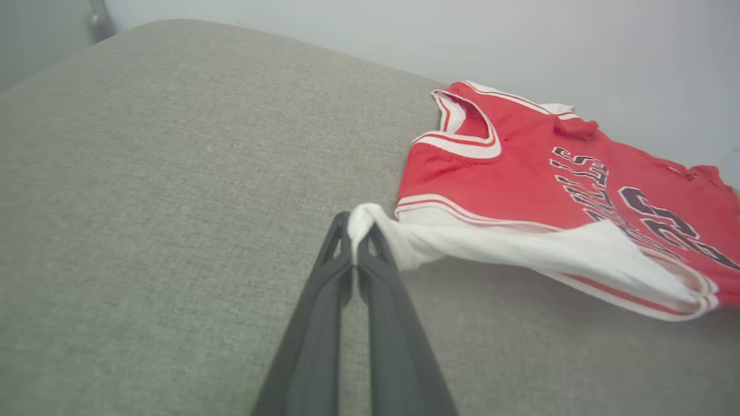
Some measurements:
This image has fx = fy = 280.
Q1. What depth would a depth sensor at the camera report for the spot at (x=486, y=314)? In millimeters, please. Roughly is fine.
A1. 172

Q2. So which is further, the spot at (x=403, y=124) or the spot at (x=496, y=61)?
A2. spot at (x=496, y=61)

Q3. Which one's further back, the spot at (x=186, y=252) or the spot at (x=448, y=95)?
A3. spot at (x=448, y=95)

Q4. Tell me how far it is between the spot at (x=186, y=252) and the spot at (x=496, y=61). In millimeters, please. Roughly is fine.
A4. 585

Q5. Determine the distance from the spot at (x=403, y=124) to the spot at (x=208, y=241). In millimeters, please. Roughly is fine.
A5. 201

